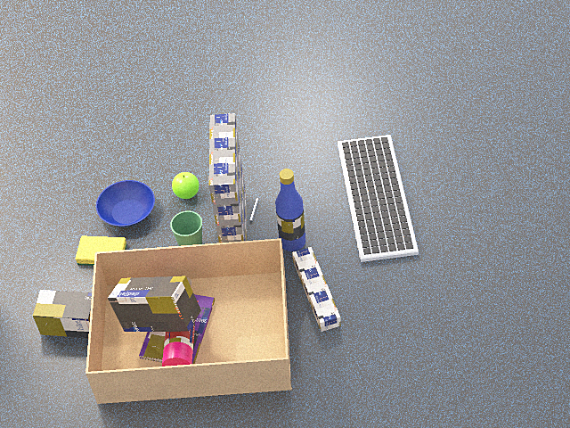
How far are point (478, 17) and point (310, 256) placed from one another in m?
0.92

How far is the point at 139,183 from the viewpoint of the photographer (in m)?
2.60

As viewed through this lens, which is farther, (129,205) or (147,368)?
(129,205)

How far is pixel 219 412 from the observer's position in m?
2.25

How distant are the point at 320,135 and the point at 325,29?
0.38 metres

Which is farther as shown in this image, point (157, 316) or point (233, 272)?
point (233, 272)

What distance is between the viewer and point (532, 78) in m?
2.78

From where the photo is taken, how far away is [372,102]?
276.6cm

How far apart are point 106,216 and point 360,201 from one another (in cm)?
58.9

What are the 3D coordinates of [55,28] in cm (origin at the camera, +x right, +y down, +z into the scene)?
(-62.5, -50.6, 301.7)

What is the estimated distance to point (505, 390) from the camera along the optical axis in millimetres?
2237

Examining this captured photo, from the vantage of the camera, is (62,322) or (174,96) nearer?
(62,322)

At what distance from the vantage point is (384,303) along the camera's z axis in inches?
94.01

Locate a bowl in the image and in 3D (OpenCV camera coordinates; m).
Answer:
(125,203), at (-0.376, -0.024, 2.604)

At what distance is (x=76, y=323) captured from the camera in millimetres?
2337

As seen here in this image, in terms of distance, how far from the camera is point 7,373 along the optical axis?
7.665 ft

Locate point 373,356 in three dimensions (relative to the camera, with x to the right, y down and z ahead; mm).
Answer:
(185, 296, 2307)

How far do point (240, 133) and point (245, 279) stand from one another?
1.459ft
